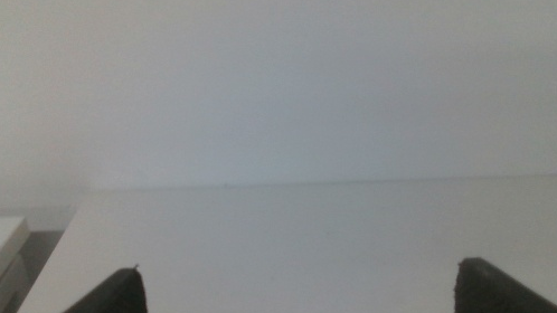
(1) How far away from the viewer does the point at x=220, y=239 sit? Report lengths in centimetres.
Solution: around 54.0 cm
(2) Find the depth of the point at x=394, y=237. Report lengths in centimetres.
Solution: around 53.6 cm
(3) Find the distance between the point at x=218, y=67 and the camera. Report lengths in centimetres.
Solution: around 59.0 cm
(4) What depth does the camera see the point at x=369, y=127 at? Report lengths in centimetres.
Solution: around 62.9 cm
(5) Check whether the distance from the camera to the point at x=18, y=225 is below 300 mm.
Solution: no
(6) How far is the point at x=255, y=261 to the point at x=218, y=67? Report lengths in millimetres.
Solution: around 229 mm
